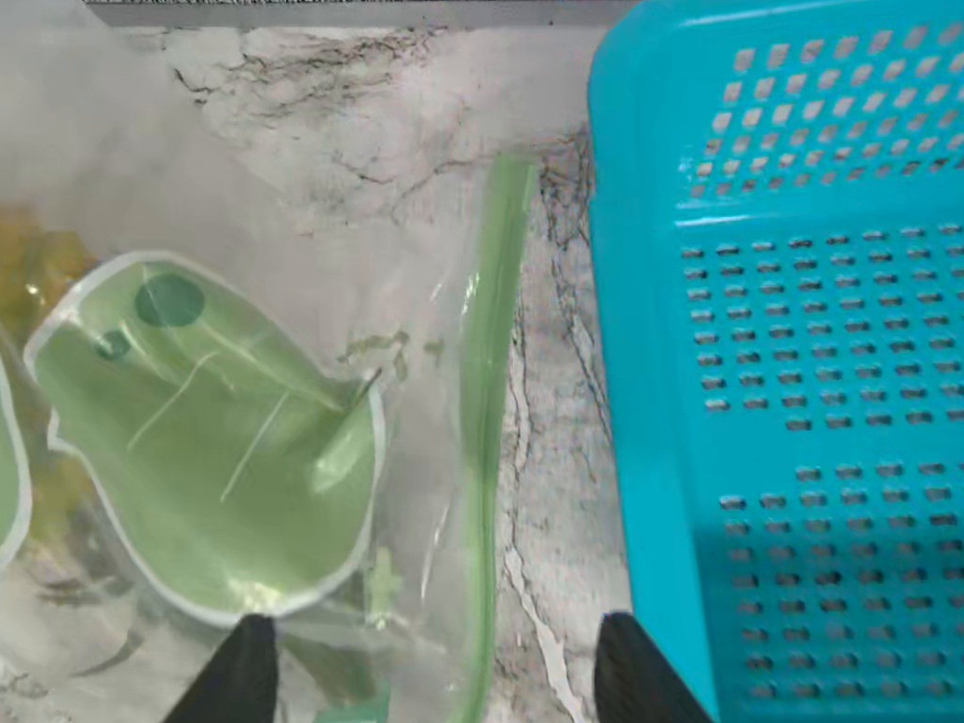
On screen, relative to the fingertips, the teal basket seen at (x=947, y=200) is higher.
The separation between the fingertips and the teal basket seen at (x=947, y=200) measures 29 cm.
